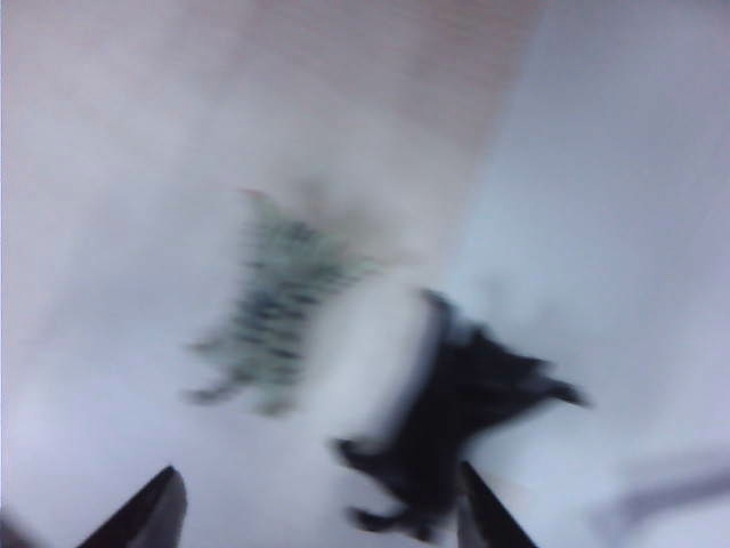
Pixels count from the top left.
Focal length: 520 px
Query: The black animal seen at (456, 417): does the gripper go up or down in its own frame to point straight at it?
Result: Down.
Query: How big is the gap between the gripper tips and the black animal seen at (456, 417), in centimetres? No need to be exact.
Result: About 5 cm.
